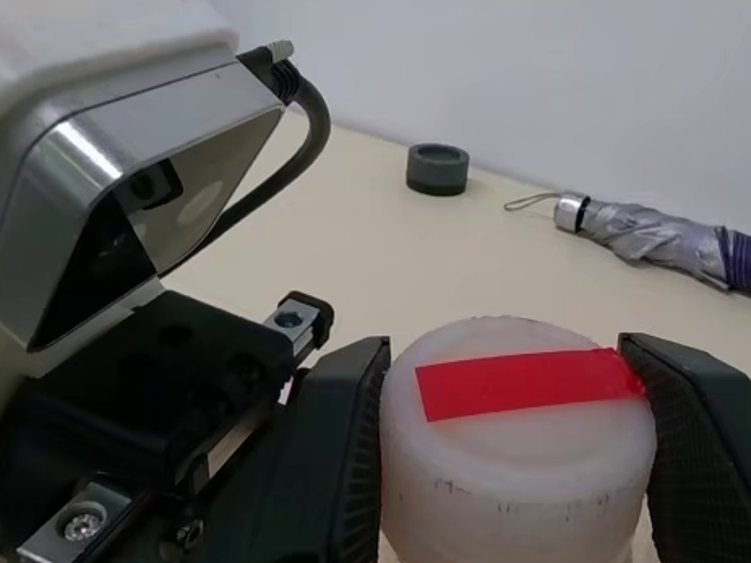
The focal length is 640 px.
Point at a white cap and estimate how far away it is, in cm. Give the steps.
Pixel: (510, 507)
Opposite edges: (383, 464), (651, 464)
Size in pixels = 651 - 383 = 268 px
True size ≈ 3.5 cm
Distance from the camera = focal length * true size / size in pixels = 640 * 3.5 / 268 = 8.4 cm
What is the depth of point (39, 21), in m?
0.082
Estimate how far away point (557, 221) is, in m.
0.605
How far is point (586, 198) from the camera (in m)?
0.595
